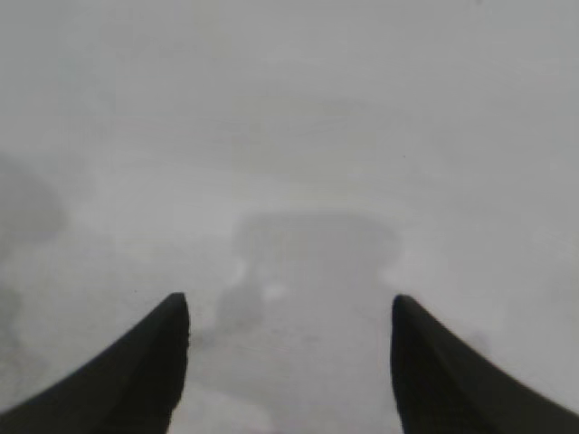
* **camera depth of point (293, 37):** 261 mm.
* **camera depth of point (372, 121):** 248 mm.
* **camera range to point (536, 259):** 228 mm.
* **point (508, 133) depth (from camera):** 241 mm.
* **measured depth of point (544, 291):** 225 mm.
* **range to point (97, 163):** 255 mm.
